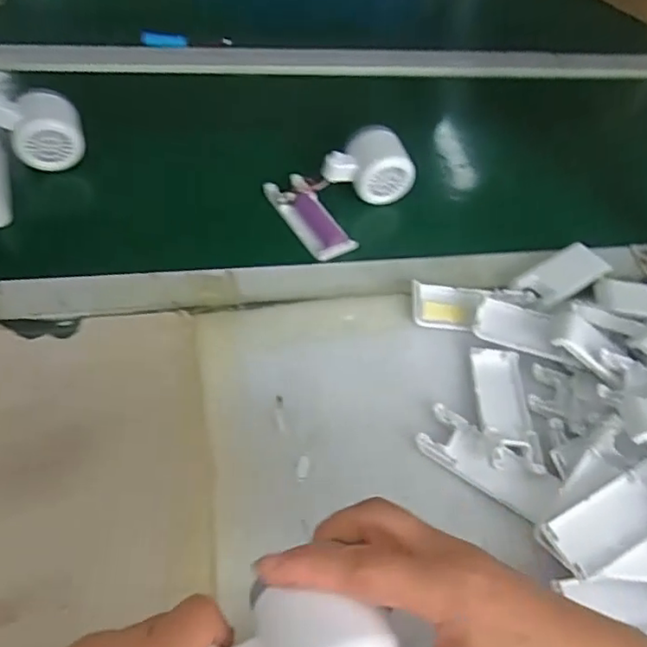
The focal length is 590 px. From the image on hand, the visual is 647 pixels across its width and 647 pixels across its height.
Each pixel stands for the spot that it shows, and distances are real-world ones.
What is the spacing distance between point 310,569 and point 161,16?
1026mm

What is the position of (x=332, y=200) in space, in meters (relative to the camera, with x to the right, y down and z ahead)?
(0.009, -0.121, 0.578)

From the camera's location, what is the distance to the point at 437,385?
0.458 metres

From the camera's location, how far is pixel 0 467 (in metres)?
0.401

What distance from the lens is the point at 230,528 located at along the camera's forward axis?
385 millimetres

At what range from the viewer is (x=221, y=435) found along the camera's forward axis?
0.422 metres

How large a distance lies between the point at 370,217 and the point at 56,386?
32.8 cm

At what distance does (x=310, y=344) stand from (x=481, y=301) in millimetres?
144

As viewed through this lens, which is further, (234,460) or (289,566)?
(234,460)

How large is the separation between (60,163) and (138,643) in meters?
0.452

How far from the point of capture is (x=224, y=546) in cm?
37.8

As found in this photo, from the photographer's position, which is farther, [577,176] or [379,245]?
[577,176]

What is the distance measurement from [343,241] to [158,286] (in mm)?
167

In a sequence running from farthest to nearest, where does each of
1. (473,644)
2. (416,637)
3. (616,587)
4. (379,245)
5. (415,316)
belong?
(379,245) → (415,316) → (616,587) → (416,637) → (473,644)

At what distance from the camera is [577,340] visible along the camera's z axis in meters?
0.453

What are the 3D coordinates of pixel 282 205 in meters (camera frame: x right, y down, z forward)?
(-0.039, -0.112, 0.559)

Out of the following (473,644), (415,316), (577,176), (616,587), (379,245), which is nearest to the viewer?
(473,644)

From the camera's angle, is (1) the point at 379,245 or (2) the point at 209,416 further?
(1) the point at 379,245

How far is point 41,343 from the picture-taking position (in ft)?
1.484

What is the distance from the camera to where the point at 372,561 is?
0.245 meters

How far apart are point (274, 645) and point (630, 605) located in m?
0.258

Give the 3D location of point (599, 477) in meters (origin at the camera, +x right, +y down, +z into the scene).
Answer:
(0.185, 0.103, 0.394)

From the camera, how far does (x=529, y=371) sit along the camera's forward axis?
1.537 feet
